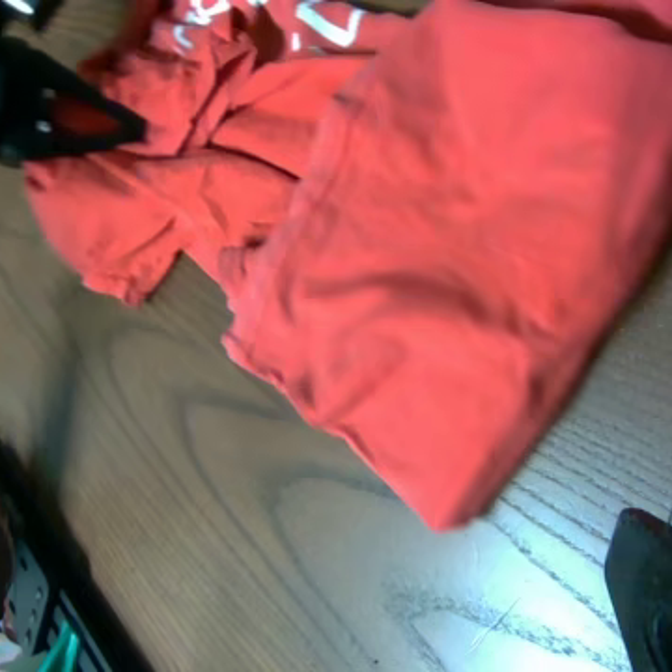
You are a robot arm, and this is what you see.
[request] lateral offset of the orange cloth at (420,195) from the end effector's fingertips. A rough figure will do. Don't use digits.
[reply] Right: four centimetres
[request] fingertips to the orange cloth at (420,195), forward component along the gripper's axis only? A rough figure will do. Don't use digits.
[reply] Seventeen centimetres
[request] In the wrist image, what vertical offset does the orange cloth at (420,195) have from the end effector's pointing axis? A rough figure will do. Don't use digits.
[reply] Up: two centimetres
